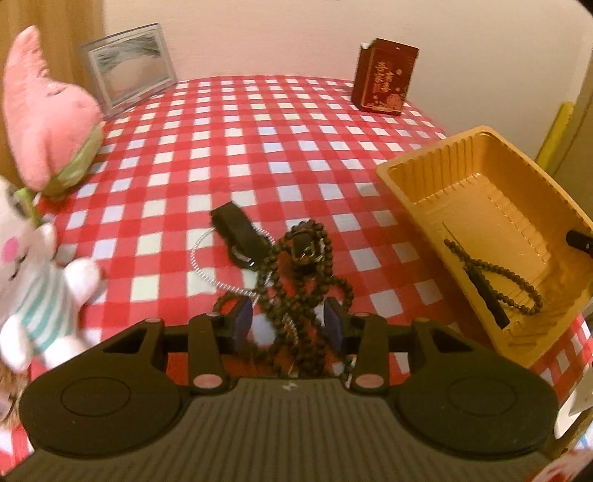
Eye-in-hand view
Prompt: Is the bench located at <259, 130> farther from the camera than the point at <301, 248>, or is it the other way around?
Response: the bench located at <259, 130>

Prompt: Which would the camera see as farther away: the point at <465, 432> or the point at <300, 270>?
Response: the point at <300, 270>

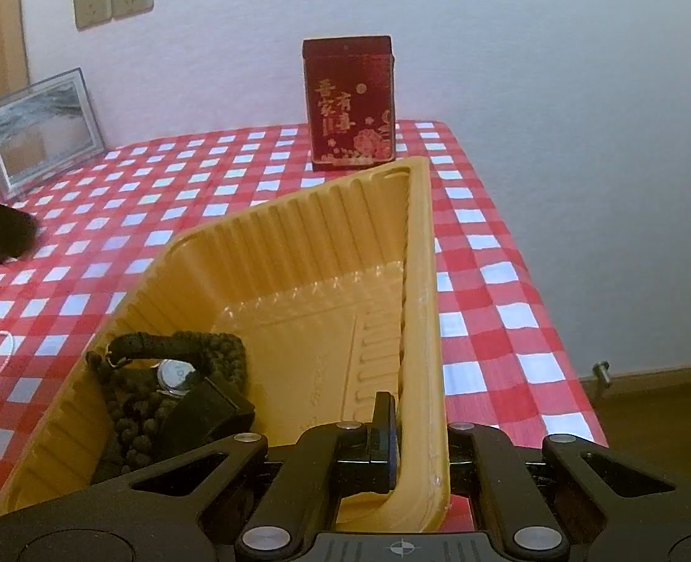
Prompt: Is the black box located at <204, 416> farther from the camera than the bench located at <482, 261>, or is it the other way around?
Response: the bench

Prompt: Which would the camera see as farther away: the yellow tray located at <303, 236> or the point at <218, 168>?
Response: the point at <218, 168>

